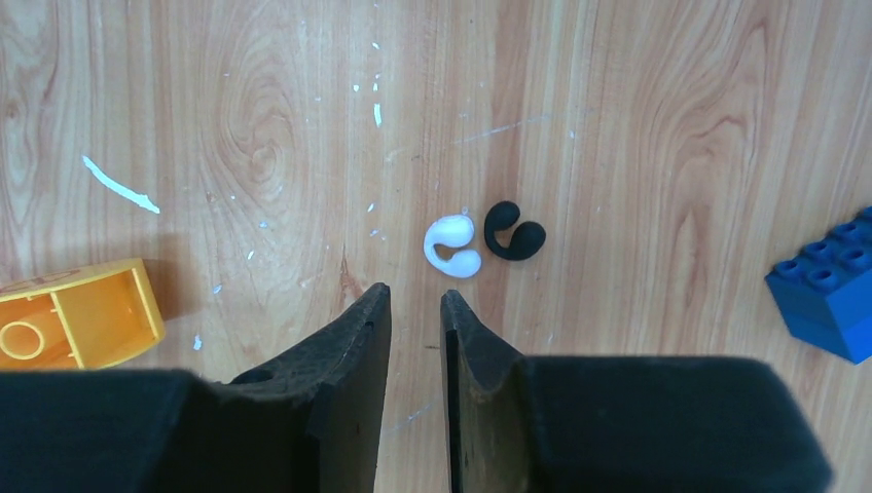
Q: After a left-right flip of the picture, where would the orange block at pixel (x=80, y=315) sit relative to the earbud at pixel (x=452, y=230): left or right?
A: right
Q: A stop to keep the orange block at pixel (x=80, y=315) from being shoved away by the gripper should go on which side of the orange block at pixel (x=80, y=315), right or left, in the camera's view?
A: left
